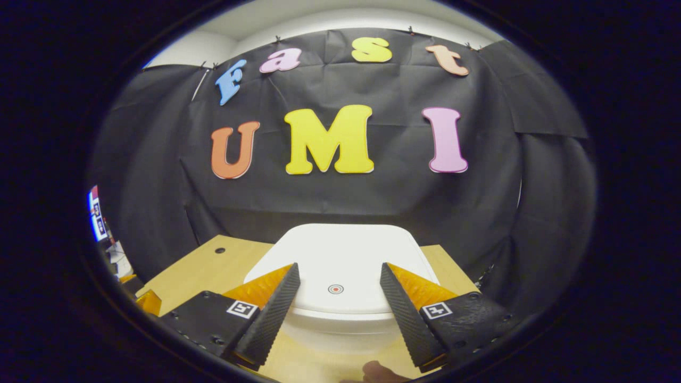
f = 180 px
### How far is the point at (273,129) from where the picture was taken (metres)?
Its depth is about 0.638 m.

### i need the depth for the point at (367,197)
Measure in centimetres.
Approximately 65.2 cm.

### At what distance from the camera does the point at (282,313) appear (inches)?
Somewhere near 3.4 in.

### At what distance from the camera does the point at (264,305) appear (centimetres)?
That's 7.4 cm.

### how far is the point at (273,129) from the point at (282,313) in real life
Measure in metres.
About 0.746 m.

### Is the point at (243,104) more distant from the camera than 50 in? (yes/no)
no

